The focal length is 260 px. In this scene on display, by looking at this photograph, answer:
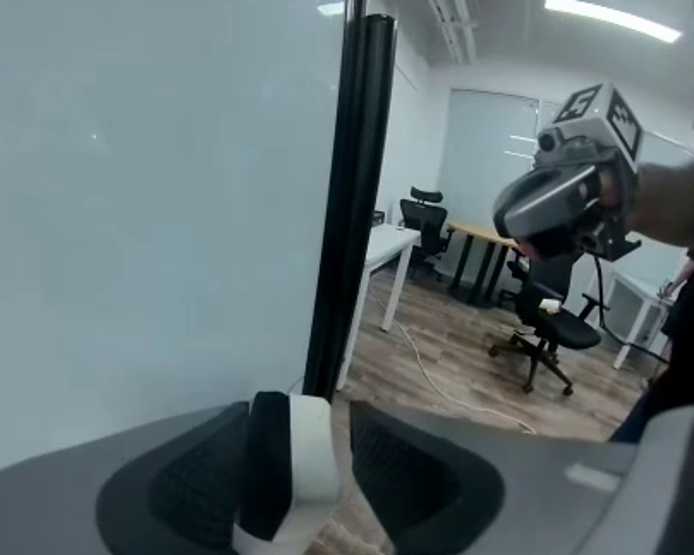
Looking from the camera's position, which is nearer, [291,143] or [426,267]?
[291,143]

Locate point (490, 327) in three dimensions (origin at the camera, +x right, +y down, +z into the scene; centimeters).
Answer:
(136.3, 46.0, 237.3)

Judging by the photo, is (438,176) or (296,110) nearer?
(296,110)

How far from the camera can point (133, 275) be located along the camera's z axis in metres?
0.059

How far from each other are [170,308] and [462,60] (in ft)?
13.586

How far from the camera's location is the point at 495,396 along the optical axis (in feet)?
5.092

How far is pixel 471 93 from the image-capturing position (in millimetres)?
2829

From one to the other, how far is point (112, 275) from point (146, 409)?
0.187ft

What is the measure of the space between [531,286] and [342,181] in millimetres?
2338

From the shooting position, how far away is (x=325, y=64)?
104 mm

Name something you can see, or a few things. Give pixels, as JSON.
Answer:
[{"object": "eraser", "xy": [294, 483]}, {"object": "whiteboard", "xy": [47, 184]}]

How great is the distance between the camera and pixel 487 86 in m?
2.713

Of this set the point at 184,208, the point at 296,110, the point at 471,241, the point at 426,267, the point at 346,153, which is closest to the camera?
the point at 184,208

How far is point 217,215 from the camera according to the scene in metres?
0.081

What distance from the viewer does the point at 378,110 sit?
0.138 metres

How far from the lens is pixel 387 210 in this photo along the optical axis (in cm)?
272.0

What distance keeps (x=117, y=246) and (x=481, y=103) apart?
12.828 ft

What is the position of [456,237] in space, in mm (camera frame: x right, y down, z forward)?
(1369, -486, 3221)
